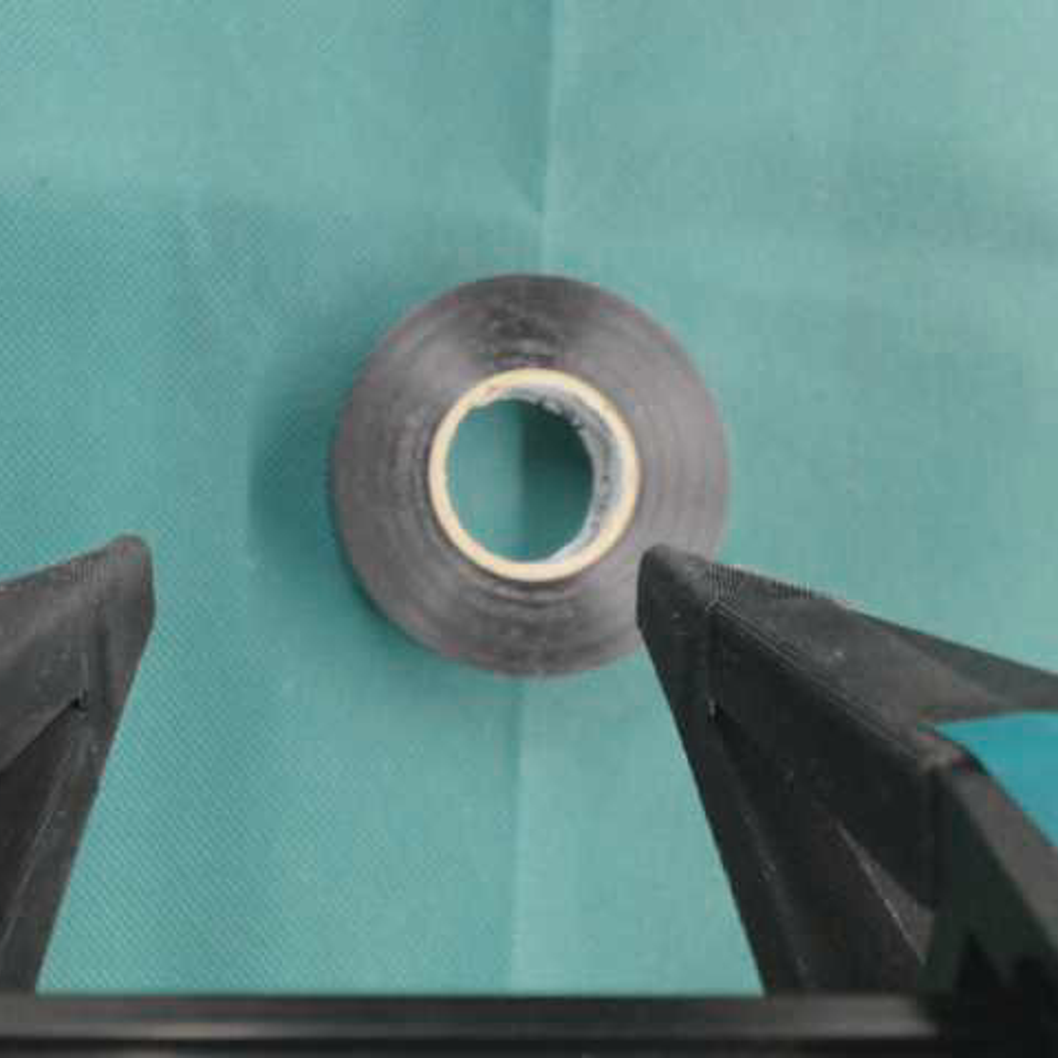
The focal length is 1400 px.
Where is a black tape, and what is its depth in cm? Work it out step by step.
Position in the image: (567, 340)
Edges: (399, 625), (651, 321)
Size in pixels = √((651 - 399)² + (625 - 321)²) = 395 px
Real size ≈ 7.0 cm
Depth = focal length × real size / size in pixels = 1400 × 7.0 / 395 = 24.8 cm
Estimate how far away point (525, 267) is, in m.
0.267
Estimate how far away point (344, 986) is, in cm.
25.5
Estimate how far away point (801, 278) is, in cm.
27.2
